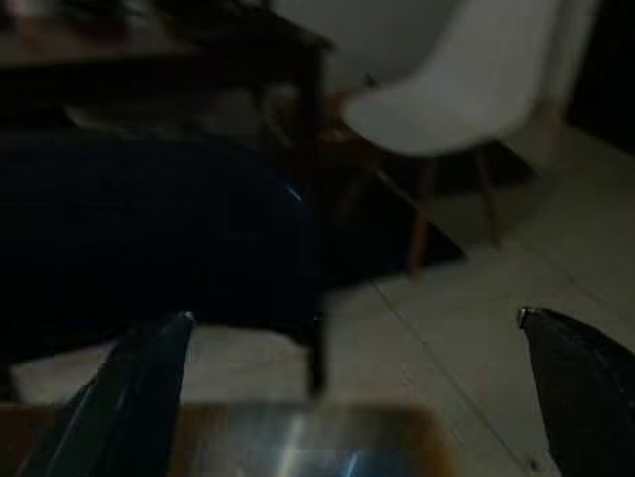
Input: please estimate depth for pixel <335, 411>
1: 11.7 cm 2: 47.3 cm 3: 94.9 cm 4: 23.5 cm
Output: 2: 47.3 cm
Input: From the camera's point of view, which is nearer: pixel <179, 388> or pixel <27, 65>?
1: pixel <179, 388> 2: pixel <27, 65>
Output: 1: pixel <179, 388>
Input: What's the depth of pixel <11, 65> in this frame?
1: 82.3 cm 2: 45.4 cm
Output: 1: 82.3 cm
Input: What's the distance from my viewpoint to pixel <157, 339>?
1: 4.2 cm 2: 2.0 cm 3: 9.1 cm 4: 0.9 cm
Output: 3: 9.1 cm
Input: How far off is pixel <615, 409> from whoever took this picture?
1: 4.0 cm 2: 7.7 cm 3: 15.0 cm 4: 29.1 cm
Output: 2: 7.7 cm
